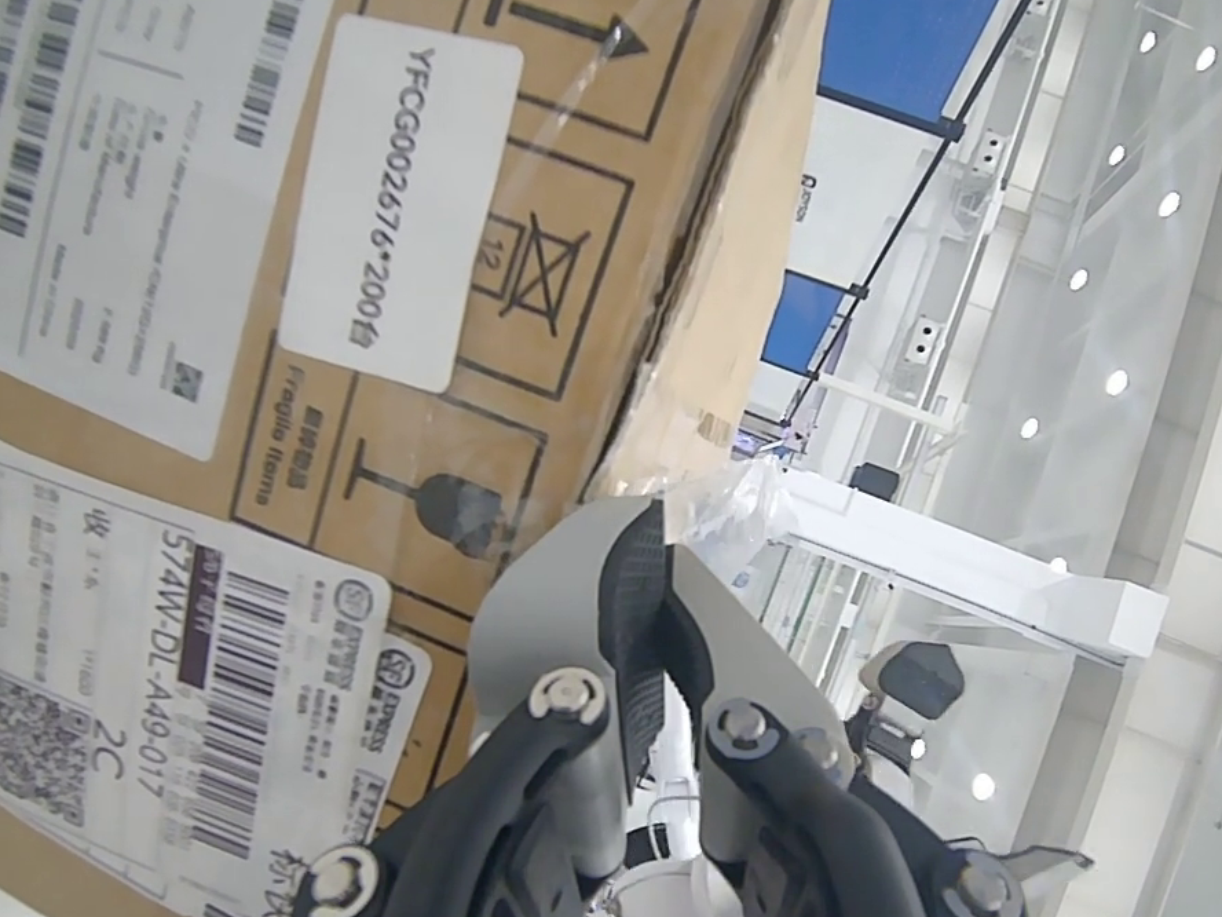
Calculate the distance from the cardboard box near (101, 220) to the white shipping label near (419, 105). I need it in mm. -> 59mm
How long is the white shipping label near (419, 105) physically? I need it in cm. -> 5.0cm
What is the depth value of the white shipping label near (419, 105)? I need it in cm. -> 9.3cm
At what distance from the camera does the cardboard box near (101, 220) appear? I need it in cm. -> 10.3cm
